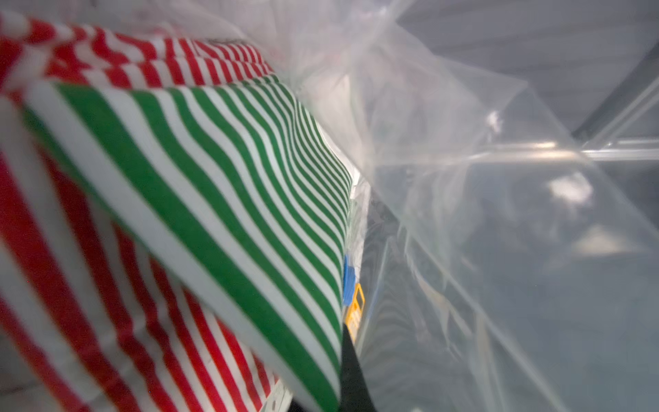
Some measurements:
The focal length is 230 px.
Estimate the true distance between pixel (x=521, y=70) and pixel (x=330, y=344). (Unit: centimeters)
I get 51.0 cm.

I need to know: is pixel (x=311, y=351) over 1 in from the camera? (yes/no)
yes

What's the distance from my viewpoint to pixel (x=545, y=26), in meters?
Approximately 0.325 m.

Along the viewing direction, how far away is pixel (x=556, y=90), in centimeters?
That's 40.4 cm.

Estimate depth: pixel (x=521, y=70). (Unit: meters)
It's 0.384 m away.

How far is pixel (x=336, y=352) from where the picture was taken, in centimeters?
Around 7.7 cm.

